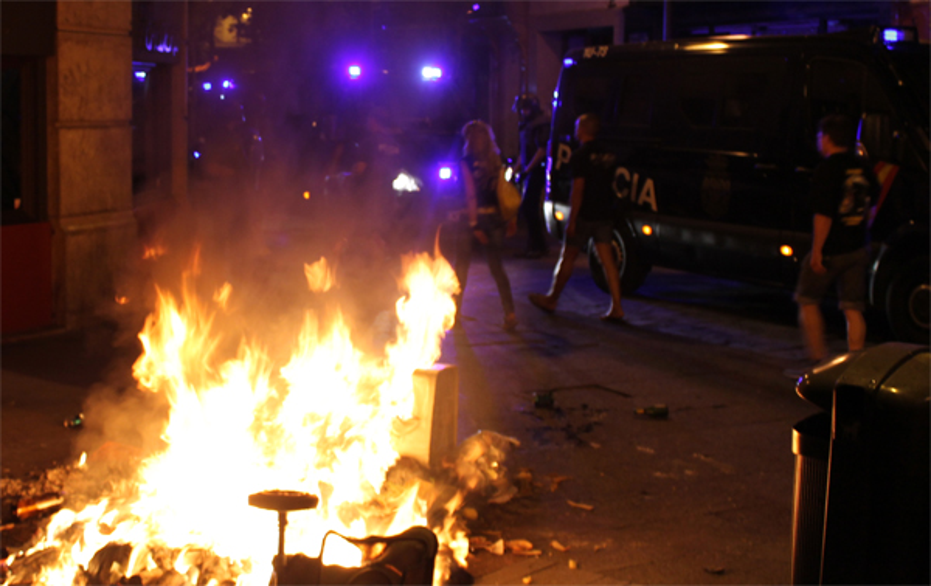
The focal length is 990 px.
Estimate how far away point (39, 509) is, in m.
4.645
